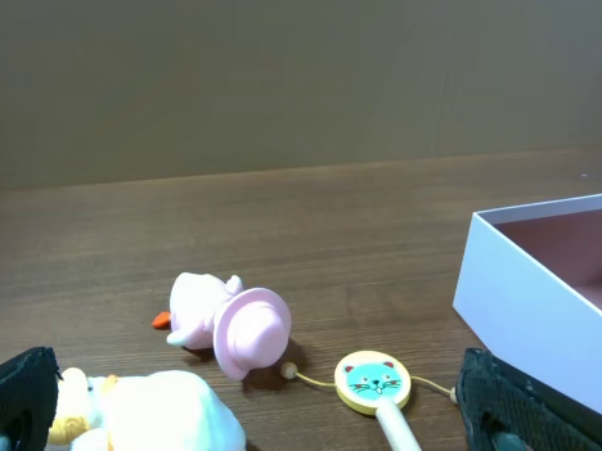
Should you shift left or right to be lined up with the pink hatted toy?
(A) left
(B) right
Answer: A
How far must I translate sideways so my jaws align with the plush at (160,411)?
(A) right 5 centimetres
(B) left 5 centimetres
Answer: B
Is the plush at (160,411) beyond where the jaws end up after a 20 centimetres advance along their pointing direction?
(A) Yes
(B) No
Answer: B
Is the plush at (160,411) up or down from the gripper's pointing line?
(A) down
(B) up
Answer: A
